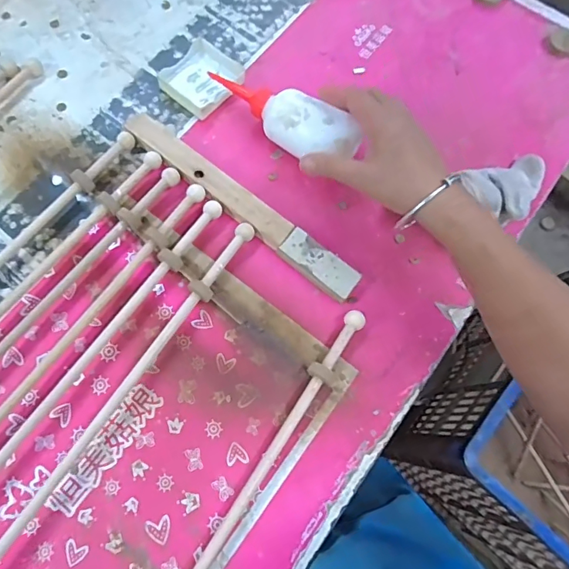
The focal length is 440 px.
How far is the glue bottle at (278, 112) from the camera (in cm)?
45.9
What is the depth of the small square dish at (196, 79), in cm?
50.4
